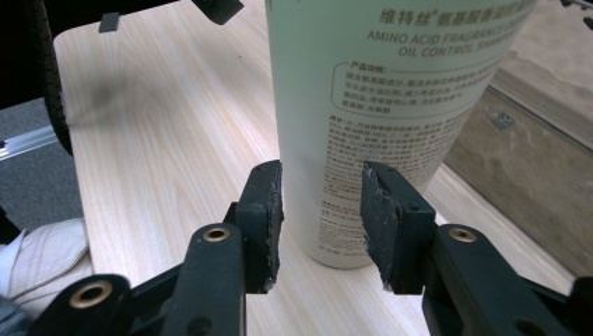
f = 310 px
**Question:** distance camera point (79, 230)
Answer in centimeters. Answer in JSON.
**Answer:** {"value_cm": 23.7}

**Question:** Need depth of point (561, 179) from the camera. Answer in centimeters. Answer in JSON.
**Answer:** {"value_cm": 16.5}

**Question:** Where along the depth axis is point (465, 91), counting from the camera? Answer in centimeters. Answer in JSON.
**Answer:** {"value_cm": 9.9}

